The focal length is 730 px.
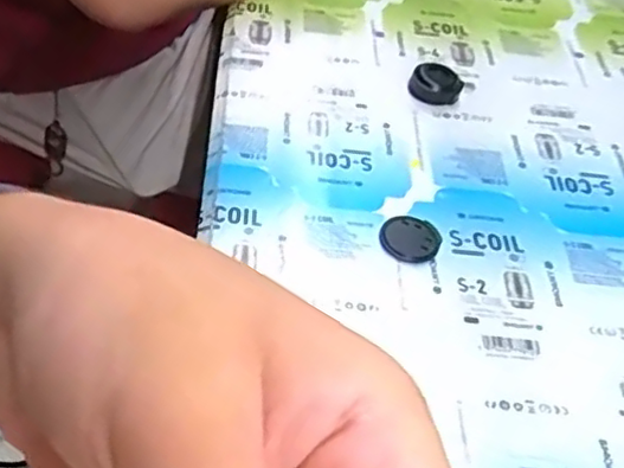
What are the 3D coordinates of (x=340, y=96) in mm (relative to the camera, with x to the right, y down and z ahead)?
(16, -84, 452)

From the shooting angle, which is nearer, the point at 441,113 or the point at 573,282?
the point at 573,282

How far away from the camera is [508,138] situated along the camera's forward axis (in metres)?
0.448

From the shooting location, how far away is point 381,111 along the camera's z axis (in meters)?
0.447

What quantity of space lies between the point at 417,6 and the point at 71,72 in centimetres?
31.1

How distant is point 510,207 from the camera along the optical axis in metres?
0.414

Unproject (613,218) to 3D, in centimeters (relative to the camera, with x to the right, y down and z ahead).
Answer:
(15.9, -0.9, 41.5)

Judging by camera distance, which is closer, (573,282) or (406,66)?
(573,282)

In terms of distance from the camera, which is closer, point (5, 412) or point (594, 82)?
point (5, 412)

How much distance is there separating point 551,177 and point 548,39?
0.471 feet

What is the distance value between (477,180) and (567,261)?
0.065m

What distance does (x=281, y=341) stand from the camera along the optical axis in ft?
0.367

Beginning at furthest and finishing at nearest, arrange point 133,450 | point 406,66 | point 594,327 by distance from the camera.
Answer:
point 406,66 > point 594,327 > point 133,450

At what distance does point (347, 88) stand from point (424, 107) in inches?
1.88

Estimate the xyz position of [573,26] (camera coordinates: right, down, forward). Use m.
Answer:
(0.182, -0.146, 0.541)

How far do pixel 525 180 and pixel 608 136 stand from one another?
71mm

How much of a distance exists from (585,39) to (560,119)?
9.6 cm

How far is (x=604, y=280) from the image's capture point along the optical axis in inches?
15.31

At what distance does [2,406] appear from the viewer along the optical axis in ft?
0.443

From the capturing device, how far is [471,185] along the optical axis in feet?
1.378

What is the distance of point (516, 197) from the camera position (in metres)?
0.420

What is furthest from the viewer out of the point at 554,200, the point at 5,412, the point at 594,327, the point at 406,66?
the point at 406,66

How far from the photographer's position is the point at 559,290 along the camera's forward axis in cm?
38.0
